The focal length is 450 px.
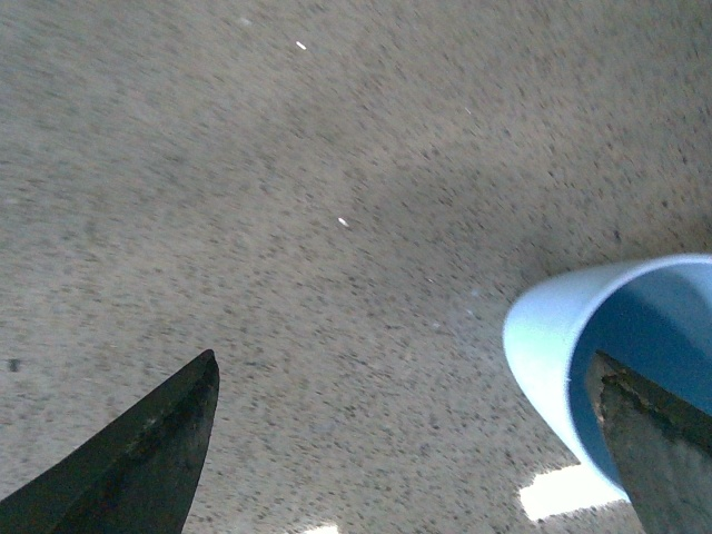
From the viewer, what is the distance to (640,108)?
0.781 feet

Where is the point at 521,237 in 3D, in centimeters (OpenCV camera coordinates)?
(8.9, -1.9, 23.8)

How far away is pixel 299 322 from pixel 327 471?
82mm

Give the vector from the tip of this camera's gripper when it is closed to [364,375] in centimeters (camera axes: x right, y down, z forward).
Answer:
(-0.4, 3.3, 13.8)

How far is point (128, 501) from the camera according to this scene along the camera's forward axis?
0.222 feet

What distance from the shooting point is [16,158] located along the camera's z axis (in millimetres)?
256

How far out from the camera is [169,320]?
0.808 feet

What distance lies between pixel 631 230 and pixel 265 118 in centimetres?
20.9

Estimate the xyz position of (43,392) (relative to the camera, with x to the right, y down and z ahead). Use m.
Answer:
(-0.176, 0.067, 0.249)

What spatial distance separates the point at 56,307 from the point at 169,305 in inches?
2.64

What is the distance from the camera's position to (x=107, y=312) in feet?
0.816

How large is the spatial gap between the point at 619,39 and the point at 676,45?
30 millimetres

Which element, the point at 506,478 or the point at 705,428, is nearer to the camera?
the point at 705,428

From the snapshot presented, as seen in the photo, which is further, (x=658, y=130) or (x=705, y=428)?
(x=658, y=130)

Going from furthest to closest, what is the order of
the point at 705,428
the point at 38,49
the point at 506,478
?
the point at 38,49
the point at 506,478
the point at 705,428

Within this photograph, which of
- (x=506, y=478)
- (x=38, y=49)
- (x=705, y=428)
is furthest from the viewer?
(x=38, y=49)

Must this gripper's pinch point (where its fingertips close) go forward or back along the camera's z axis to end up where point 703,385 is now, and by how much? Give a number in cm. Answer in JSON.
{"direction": "forward", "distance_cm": 6.0}

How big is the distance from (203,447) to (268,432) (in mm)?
157

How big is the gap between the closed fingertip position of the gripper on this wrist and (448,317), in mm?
143

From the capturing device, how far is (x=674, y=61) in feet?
0.783

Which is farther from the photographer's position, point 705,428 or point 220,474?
point 220,474

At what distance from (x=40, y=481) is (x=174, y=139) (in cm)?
22.4

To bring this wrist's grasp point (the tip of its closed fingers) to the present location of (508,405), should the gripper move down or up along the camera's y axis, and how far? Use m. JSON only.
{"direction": "down", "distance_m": 0.049}

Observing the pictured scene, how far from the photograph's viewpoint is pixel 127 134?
0.830ft

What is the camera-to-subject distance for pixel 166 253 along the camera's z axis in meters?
0.248

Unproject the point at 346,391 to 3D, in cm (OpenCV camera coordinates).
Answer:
(-0.5, 6.3, 23.9)

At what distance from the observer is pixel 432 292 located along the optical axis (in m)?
0.239
